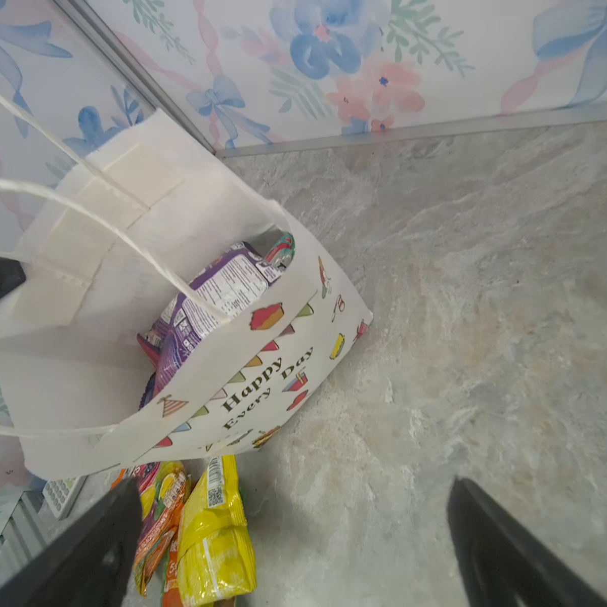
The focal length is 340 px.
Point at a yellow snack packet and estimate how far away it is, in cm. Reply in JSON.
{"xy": [216, 553], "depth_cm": 31.1}
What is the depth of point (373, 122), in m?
0.53
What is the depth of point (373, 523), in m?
0.32
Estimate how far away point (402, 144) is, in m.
0.48
